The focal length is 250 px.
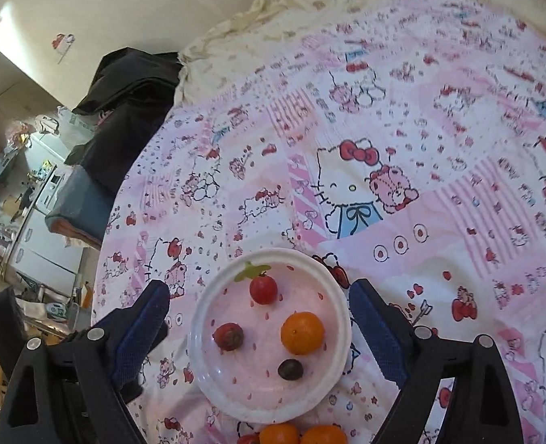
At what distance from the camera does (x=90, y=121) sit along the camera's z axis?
85.7cm

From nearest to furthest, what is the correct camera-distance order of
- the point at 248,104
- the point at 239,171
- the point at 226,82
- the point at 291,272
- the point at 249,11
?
the point at 291,272
the point at 239,171
the point at 248,104
the point at 226,82
the point at 249,11

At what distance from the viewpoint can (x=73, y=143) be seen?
2.811 feet

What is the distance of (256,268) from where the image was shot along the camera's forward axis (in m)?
0.299

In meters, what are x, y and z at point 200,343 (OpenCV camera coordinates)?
(-0.089, 0.154, 0.278)

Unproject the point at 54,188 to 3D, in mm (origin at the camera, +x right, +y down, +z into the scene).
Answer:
(-2452, -365, 1986)

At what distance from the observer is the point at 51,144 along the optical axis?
1958 millimetres

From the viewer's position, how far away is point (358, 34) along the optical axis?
1.453ft

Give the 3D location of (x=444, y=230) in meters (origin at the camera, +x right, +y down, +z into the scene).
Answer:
(0.159, 0.009, 0.192)

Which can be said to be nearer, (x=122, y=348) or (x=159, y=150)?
(x=122, y=348)

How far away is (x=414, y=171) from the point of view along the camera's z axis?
0.236m

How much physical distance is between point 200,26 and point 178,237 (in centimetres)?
133.7

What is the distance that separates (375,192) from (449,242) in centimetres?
9.9

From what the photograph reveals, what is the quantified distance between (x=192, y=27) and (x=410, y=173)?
1461 millimetres

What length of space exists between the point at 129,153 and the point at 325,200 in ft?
2.345

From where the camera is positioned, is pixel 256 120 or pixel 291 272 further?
pixel 256 120

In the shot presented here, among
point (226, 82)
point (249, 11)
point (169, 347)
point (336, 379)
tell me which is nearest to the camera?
point (336, 379)

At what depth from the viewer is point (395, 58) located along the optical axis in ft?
1.087

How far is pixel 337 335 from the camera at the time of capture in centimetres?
21.5

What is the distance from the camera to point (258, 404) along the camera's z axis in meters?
0.212

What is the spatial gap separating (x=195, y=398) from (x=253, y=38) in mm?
1123

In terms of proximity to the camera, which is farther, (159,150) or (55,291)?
(55,291)

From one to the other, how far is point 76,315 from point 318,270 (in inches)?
65.72
